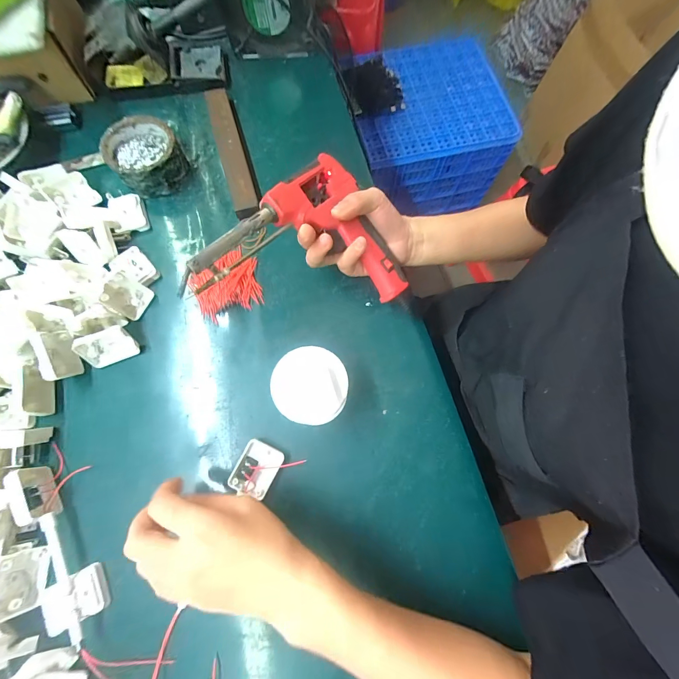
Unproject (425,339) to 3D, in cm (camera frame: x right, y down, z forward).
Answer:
(9.6, 0.0, 36.3)

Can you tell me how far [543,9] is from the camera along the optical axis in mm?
1269

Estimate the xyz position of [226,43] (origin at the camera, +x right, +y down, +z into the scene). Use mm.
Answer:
(-162, -423, 467)

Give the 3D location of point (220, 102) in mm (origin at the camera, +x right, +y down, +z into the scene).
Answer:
(-157, -314, 433)

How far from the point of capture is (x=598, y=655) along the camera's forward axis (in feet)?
0.629

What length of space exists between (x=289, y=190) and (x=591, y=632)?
1.244 feet

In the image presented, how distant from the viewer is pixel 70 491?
31.5cm

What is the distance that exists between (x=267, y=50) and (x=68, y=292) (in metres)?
0.427

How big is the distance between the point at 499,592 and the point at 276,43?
70.1 cm

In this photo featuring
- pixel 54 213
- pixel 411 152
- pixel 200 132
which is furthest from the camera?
pixel 411 152

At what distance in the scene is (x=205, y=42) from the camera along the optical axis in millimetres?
484

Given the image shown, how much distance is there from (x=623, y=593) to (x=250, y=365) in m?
0.327

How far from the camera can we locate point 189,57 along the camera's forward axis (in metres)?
0.449

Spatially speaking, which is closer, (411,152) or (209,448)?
(209,448)

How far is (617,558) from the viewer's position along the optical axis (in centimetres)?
18.2

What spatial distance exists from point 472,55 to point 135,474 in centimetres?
129.5

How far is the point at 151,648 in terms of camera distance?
0.935 ft

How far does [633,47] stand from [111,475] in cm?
188.0

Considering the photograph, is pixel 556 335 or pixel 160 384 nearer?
pixel 556 335

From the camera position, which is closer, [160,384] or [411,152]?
[160,384]

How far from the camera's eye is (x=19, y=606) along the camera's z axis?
276 millimetres

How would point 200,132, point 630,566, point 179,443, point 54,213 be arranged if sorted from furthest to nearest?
point 200,132 → point 54,213 → point 179,443 → point 630,566

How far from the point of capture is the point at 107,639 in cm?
28.0
